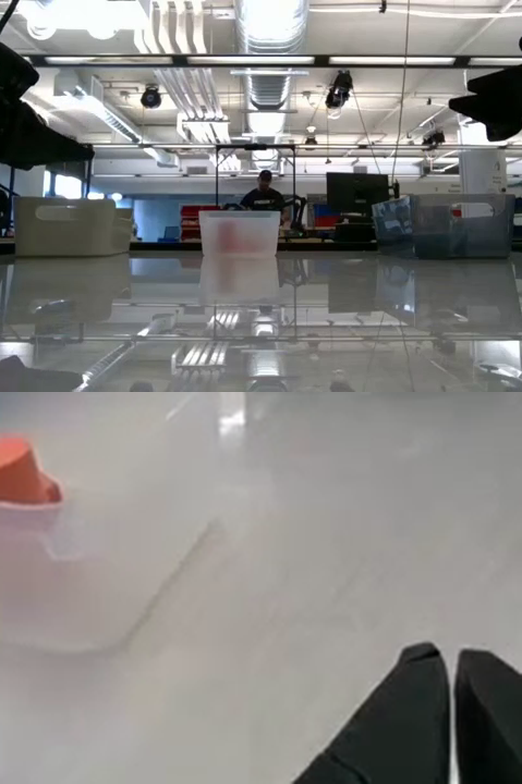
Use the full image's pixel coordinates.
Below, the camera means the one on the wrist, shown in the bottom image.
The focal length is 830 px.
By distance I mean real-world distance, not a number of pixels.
What distance separates pixel column 497, row 503 from pixel column 295, row 539?
7.8 centimetres
Is pixel column 302, row 434 more in the foreground than pixel column 290, row 524?
no
At what distance from the camera does pixel column 497, row 503 appear?
30.6 centimetres
quick q: pixel column 295, row 539 under 70 centimetres from the cam?
yes
Need depth of pixel column 70, row 756 from the camera.
24.8 centimetres
Along the viewing direction, how far away is pixel column 346, row 572?
29.1 centimetres
Find the depth of pixel column 164, row 549.
30.4 centimetres
